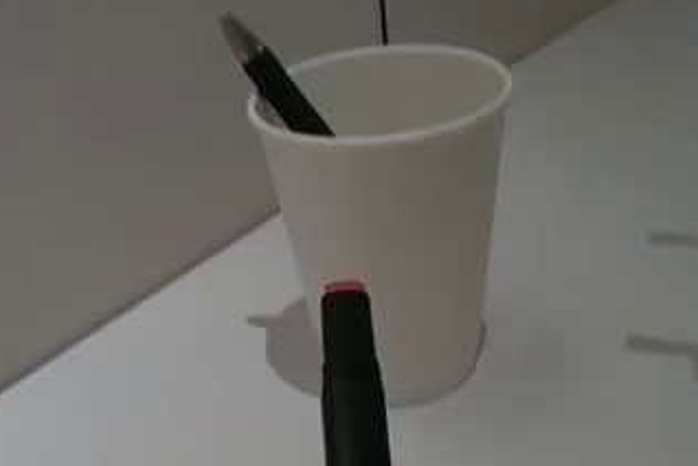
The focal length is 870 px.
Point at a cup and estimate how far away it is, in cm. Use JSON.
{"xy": [387, 198], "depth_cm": 27.2}
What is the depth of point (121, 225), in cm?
39.8
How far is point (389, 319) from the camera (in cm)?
30.7
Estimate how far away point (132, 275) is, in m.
0.413
